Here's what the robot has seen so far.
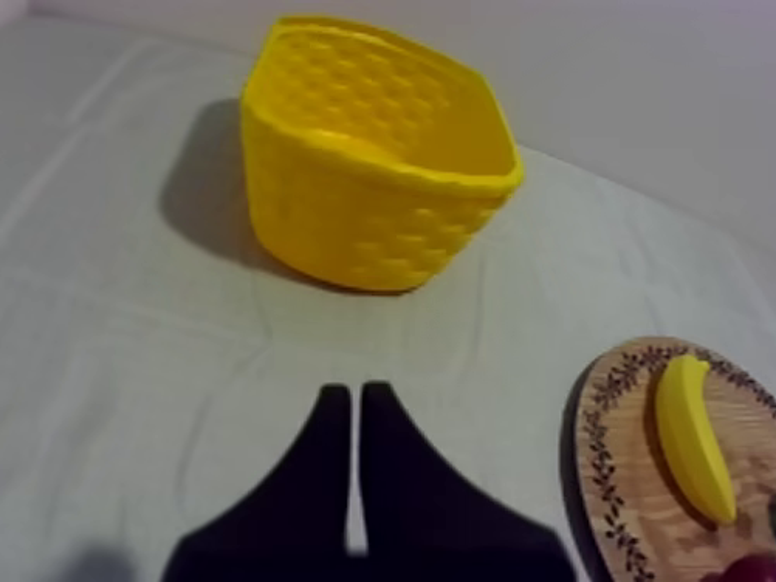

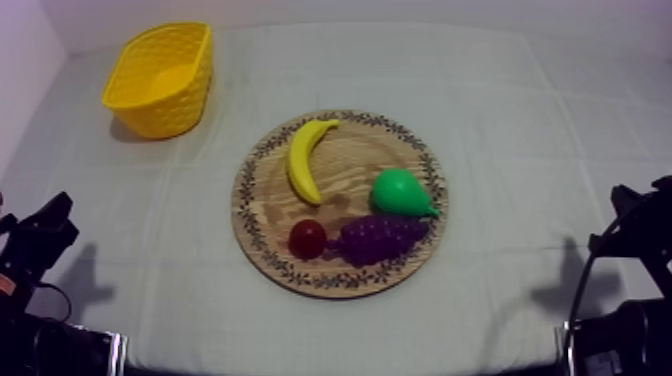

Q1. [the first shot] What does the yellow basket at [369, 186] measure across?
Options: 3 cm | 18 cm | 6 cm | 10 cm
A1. 18 cm

